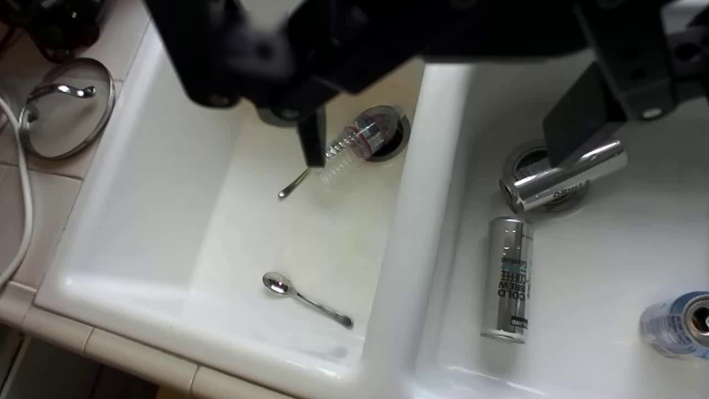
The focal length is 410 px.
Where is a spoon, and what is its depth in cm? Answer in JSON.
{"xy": [277, 283], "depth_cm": 39.9}
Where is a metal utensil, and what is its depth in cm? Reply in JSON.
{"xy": [294, 184], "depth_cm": 41.7}
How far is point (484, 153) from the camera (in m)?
0.367
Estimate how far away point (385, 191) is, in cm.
39.6
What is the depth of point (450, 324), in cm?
34.8
